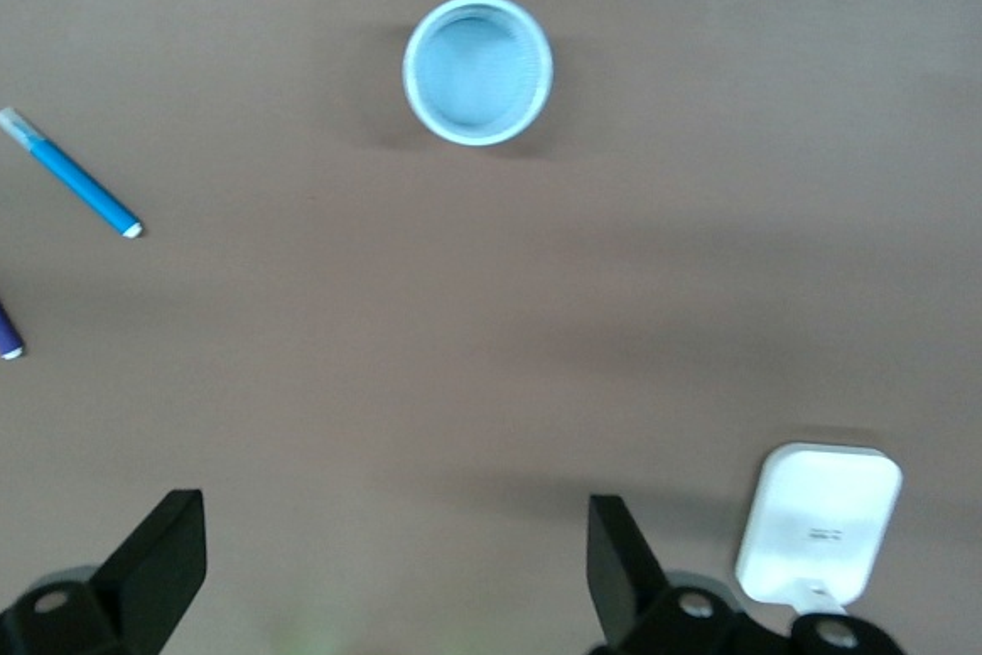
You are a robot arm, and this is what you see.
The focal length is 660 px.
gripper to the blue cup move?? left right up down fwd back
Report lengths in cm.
Right 3.8 cm, up 18.4 cm and forward 34.8 cm

